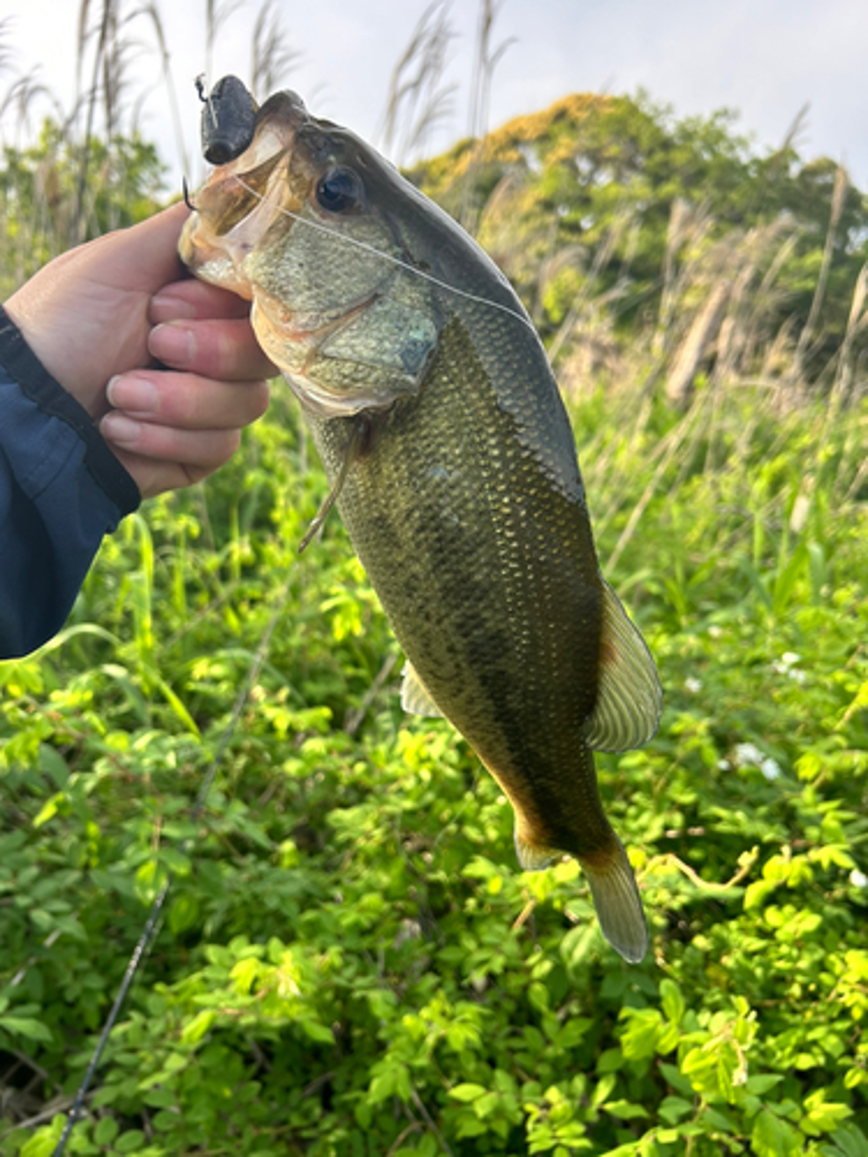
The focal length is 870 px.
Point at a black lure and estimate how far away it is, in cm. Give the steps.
Position in the image: (227, 121)
Edge pixels: (221, 163), (232, 77)
Span in pixels = sqrt((232 - 221)**2 + (163 - 77)**2) = 87 px
Actual span ~ 3.2 cm
Distance from the camera = focal length * actual span / span in pixels = 870 * 3.2 / 87 = 32.0 cm
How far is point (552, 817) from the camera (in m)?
0.393
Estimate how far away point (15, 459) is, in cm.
37.1
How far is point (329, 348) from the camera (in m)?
0.347
